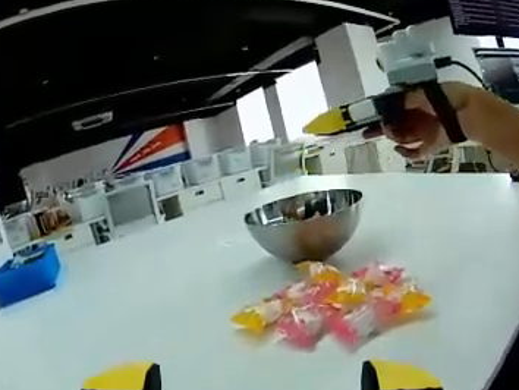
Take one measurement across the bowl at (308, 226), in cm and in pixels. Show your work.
True size ≈ 16.1 cm
Opposite edges: (250, 231), (358, 222)
Size in the image = √((358 − 250)² + (231 − 222)²) = 108 px
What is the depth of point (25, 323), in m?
0.475
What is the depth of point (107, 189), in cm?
227.8
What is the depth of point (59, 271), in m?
0.818
